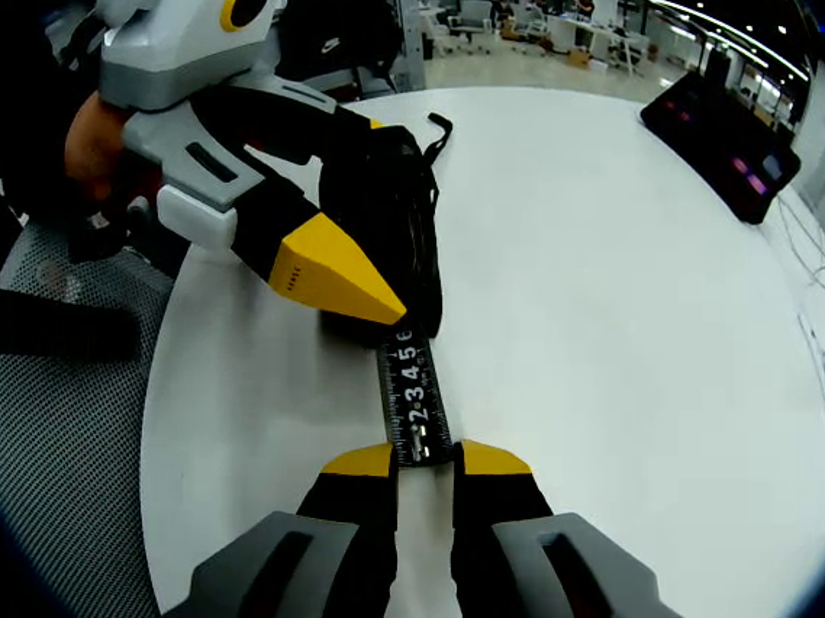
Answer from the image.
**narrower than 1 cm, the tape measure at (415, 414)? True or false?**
False

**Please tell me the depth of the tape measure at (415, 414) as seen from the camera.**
Somewhere near 0.122 m.

